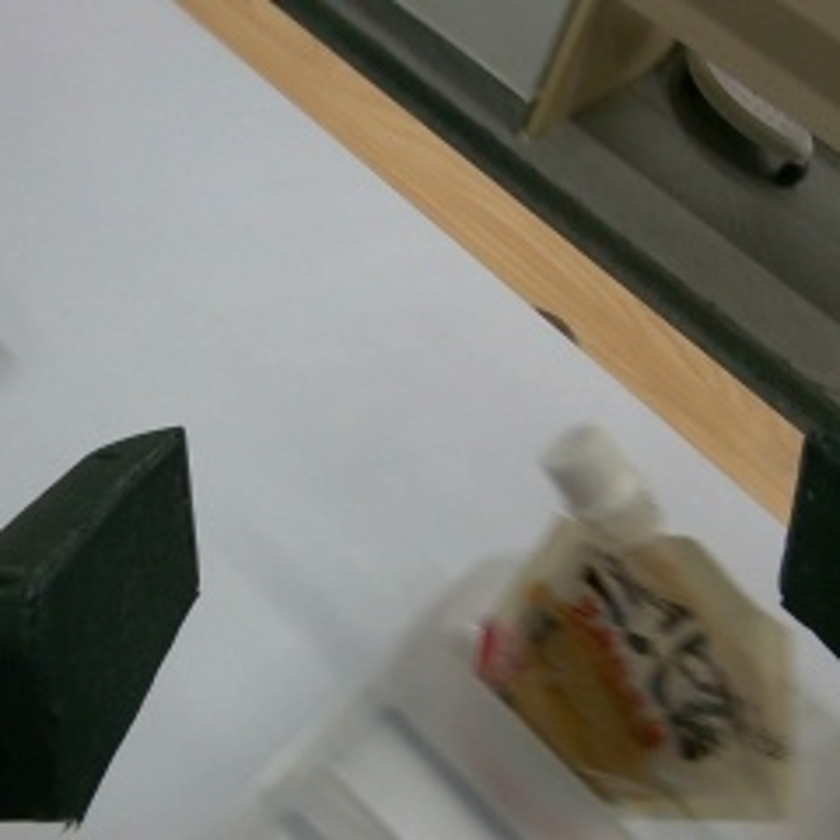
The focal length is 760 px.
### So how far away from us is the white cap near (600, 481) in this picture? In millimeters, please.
That's 174 millimeters.

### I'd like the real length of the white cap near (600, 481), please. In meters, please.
I'd put the white cap near (600, 481) at 0.031 meters.

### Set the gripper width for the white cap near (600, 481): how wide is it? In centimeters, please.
1.8 centimeters or so.

